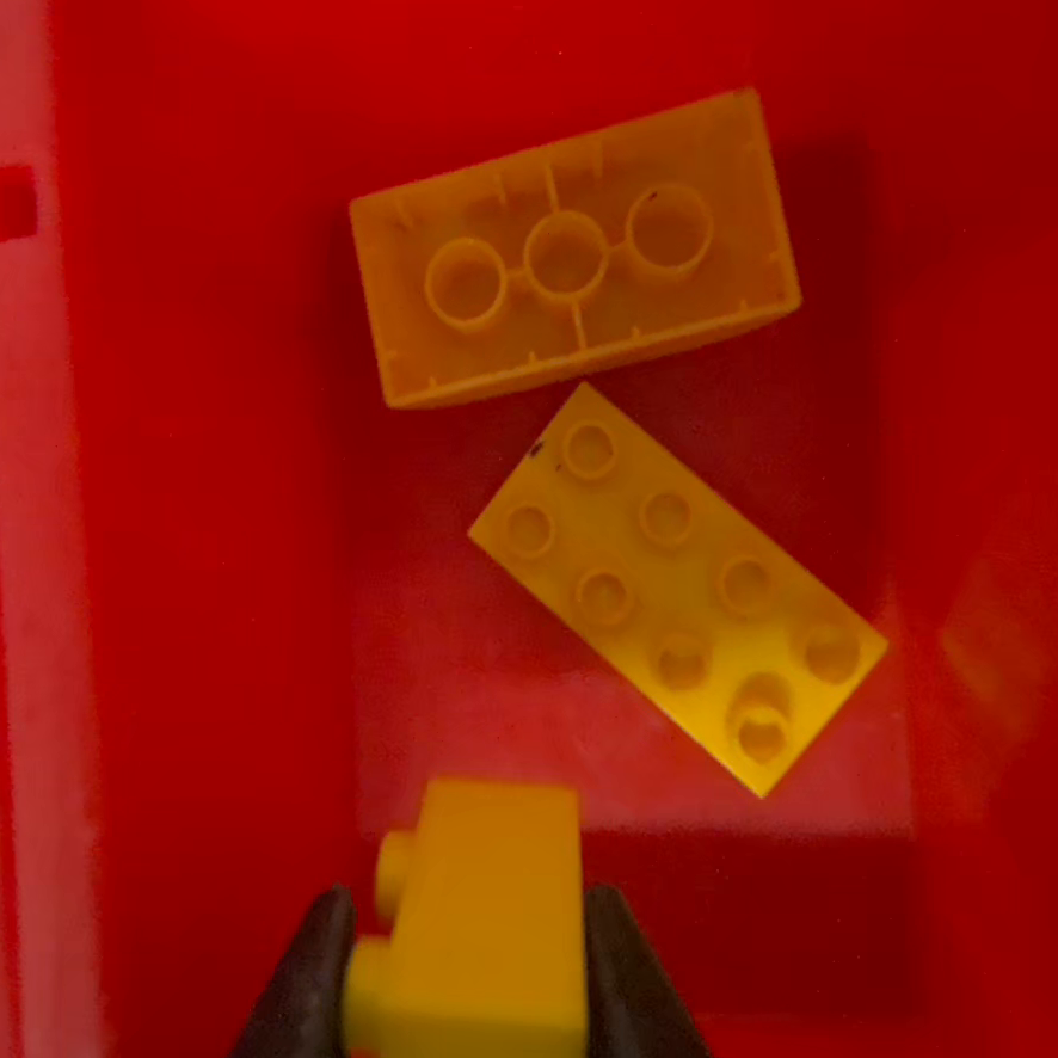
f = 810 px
Q1. With one ping from a sonar on the camera, would it pick up the echo off the square yellow brick at pixel (x=492, y=1019) after the one off the studs-up long yellow brick at pixel (x=680, y=586)?
A1. no

Q2. Sorting objects by depth in ascending order, with depth measured from the camera, which comes last, the square yellow brick at pixel (x=492, y=1019) or the studs-up long yellow brick at pixel (x=680, y=586)?
A2. the studs-up long yellow brick

Q3. If the arm must grab whichever item is horizontally nearer the right edge of the image, which does it take, the square yellow brick at pixel (x=492, y=1019) or the studs-up long yellow brick at pixel (x=680, y=586)?
A3. the studs-up long yellow brick

Q4. To approach the studs-up long yellow brick at pixel (x=680, y=586) from the side away from the square yellow brick at pixel (x=492, y=1019), do I come in from the left or right, in the camera view?
A4. right

Q5. With y growing downward, would a filter keeping objects whose y is smaller than the y of the square yellow brick at pixel (x=492, y=1019) keep the studs-up long yellow brick at pixel (x=680, y=586)?
A5. yes

